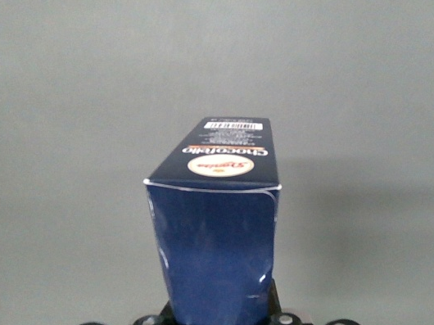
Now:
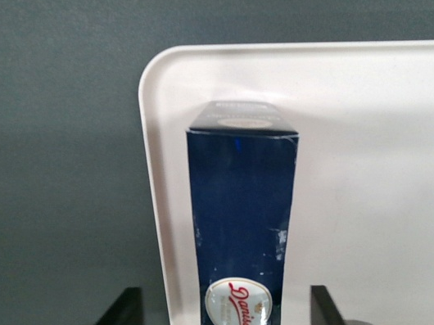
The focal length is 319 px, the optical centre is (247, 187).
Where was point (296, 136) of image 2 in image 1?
moved
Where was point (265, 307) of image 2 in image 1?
moved
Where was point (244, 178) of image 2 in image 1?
moved
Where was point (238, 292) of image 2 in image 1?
moved
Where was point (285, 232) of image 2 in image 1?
moved
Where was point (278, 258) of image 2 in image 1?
moved
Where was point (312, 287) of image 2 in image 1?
on the gripper
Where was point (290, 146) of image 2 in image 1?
moved
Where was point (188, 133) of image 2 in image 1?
moved
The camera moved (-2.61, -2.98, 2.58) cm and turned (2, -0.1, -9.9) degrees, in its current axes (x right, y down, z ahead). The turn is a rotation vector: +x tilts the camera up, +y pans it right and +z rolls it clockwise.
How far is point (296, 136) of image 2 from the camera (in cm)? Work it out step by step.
Same point in image 1: it moved, so can't triangulate
Depth by eye: about 11.4 cm
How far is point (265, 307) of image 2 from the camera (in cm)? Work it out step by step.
Same point in image 1: it moved, so can't triangulate
Depth by eye: about 13.4 cm
